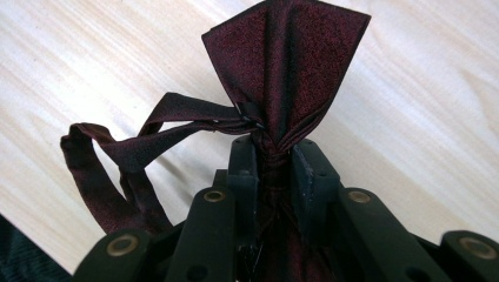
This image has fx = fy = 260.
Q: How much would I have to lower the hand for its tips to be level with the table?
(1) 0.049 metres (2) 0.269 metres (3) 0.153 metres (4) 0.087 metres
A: 1
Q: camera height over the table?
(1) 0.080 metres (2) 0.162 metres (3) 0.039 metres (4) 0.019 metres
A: 2
